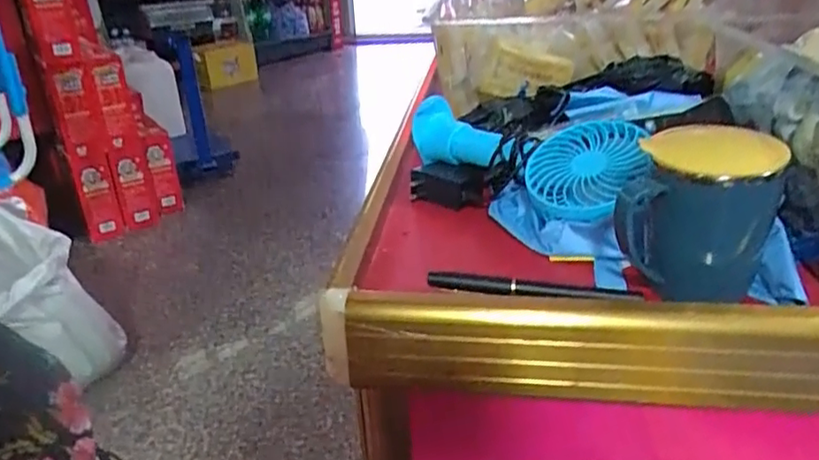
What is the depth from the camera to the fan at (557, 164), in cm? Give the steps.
Opposite edges: (411, 136), (648, 166)
Actual size parallel to the image plane ≈ 21.2 cm
Size in the image = √((648 - 411)² + (166 - 136)²) = 239 px
Focal length ≈ 630 px
Distance = focal length × actual size / size in the image = 630 × 21.2 / 239 = 55.9 cm
